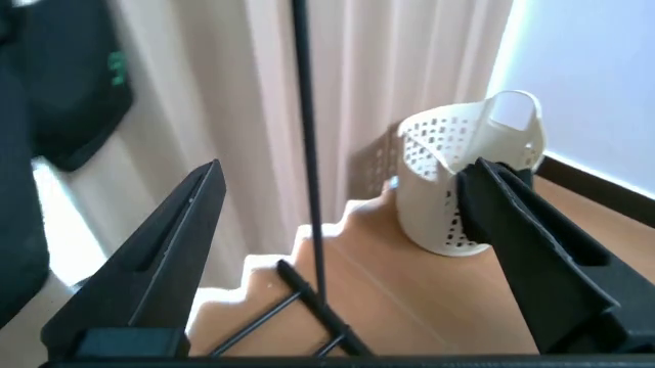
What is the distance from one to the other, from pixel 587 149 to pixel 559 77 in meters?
0.269

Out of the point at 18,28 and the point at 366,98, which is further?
the point at 366,98

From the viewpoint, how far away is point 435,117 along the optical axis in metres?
1.096

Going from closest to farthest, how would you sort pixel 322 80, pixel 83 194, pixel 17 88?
1. pixel 17 88
2. pixel 83 194
3. pixel 322 80

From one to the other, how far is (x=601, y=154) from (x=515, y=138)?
0.368 metres

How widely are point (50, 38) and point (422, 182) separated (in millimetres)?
767

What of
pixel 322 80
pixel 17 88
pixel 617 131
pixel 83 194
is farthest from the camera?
pixel 617 131

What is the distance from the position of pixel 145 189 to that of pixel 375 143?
25.64 inches

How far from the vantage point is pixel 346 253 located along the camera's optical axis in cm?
105.2

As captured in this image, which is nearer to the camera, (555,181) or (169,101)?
(169,101)

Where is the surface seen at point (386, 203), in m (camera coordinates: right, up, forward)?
(0.228, -0.074, 1.219)

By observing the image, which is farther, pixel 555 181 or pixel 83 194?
pixel 555 181

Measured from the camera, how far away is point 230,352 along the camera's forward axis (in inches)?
32.58

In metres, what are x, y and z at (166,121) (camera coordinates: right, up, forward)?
(-0.270, 0.108, 0.580)

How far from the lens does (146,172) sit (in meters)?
0.654

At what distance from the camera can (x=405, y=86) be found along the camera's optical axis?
1015 mm

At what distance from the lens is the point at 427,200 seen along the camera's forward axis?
901 millimetres

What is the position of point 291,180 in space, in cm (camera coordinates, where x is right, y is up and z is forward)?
(-8.9, 0.9, 94.3)

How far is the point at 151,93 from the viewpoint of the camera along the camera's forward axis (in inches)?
21.48

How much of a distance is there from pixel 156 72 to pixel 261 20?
221 millimetres

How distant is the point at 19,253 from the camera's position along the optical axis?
0.291 metres

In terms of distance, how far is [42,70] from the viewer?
340mm

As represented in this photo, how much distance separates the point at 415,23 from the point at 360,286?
74.3cm
